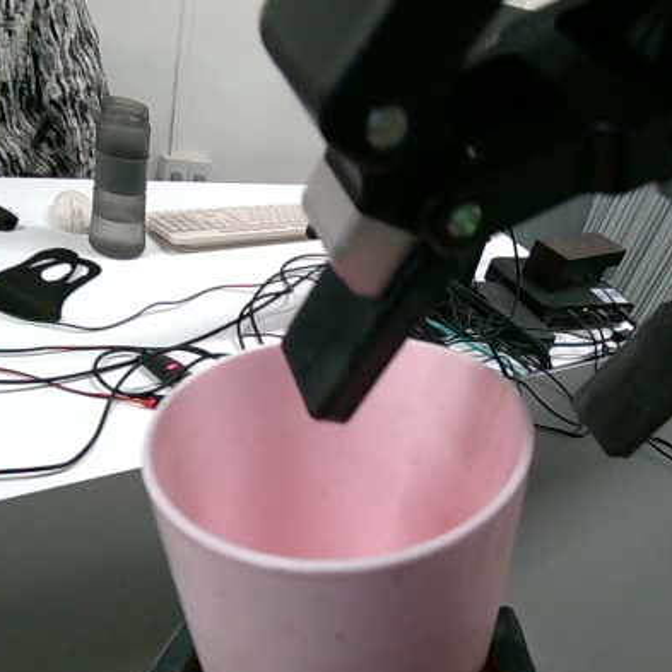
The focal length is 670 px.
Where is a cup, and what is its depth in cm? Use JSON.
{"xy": [407, 560], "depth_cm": 9.0}
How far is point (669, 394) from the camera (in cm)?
18.8
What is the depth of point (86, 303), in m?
0.874
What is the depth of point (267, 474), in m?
0.150
